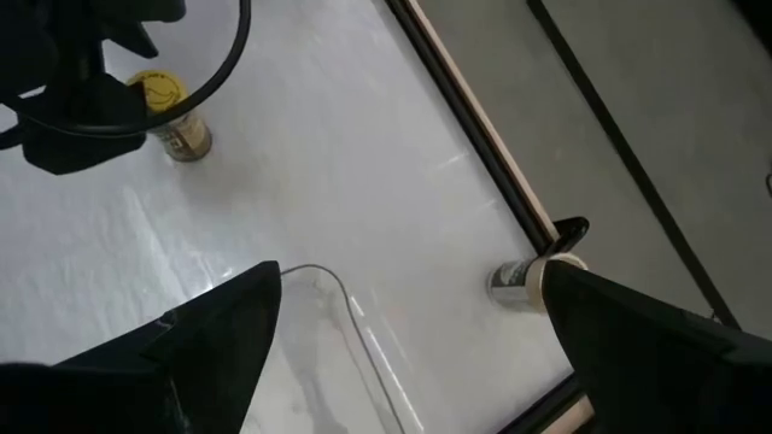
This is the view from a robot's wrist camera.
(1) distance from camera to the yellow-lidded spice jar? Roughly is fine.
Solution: 364 millimetres
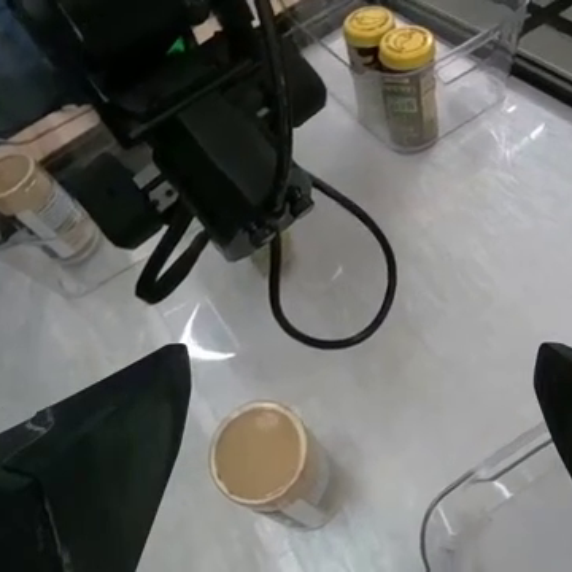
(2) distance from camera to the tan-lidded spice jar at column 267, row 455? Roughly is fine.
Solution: 293 millimetres
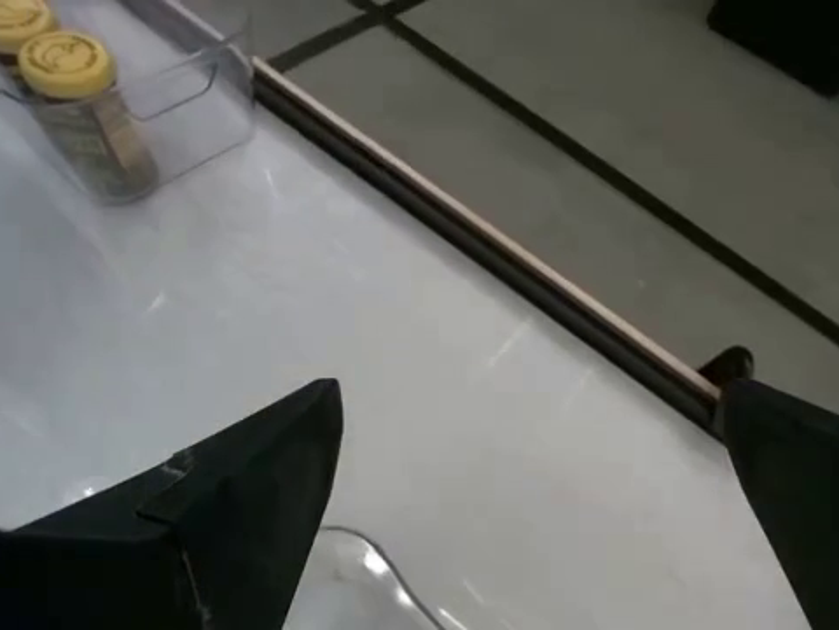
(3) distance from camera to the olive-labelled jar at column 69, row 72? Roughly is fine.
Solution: 346 millimetres
